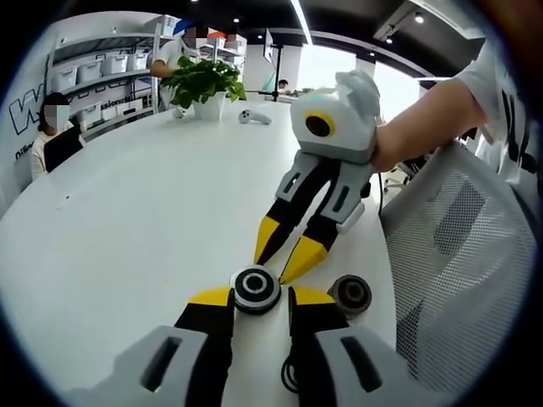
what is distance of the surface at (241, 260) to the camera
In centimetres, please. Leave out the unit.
17
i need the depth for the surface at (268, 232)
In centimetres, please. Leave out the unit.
17
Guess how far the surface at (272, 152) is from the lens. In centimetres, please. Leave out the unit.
42
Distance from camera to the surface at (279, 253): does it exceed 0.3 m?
no
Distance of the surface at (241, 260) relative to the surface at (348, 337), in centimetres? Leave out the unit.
14
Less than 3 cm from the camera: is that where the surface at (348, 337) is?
no
